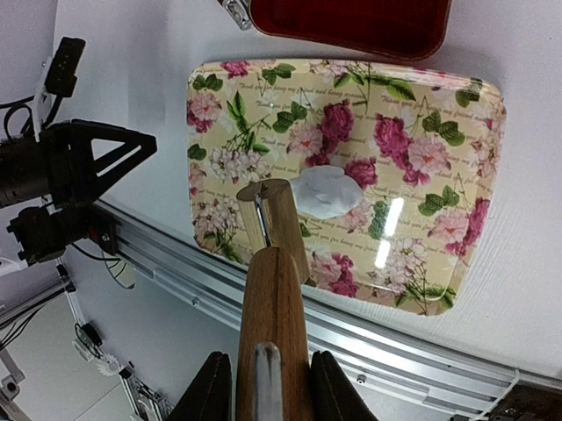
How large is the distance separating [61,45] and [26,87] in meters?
0.40

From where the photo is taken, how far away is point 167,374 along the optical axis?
55.1cm

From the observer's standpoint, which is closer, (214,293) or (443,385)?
(443,385)

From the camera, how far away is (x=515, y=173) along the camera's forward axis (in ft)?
0.63

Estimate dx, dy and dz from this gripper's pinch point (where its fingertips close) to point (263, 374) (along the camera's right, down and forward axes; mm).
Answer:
(-5, -5, -17)

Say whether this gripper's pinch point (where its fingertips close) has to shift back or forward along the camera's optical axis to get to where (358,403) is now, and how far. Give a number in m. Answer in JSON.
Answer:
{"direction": "back", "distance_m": 0.031}

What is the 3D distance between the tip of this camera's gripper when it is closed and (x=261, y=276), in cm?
3.7

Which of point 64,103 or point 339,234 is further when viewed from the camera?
point 64,103

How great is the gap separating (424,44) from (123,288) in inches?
22.85

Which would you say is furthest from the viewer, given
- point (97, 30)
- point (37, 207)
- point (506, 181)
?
point (37, 207)

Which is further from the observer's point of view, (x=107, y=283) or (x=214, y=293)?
(x=107, y=283)

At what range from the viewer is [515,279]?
21.3 cm

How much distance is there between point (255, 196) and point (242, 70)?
6.83 inches

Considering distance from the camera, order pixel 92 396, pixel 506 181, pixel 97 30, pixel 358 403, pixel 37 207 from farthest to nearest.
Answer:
pixel 92 396, pixel 37 207, pixel 97 30, pixel 506 181, pixel 358 403

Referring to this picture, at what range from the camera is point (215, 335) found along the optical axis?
1.353ft

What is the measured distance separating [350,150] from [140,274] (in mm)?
387

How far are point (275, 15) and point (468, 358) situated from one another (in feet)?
1.30

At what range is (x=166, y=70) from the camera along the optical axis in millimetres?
315

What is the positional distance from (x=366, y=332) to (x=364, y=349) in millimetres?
25

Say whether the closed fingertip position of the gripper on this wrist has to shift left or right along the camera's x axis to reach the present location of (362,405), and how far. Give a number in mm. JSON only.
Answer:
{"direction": "right", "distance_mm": 20}

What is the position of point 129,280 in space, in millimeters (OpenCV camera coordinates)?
(-256, 122, 483)

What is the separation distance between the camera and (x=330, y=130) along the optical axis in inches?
9.89

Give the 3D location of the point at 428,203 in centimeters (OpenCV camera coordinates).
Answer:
(12.9, -0.6, 23.2)

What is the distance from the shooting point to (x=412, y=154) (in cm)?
22.6

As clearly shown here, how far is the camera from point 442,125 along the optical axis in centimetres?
20.8

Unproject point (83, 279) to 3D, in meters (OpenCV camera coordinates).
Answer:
(-0.445, 0.159, 0.599)

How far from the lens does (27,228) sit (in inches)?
14.14
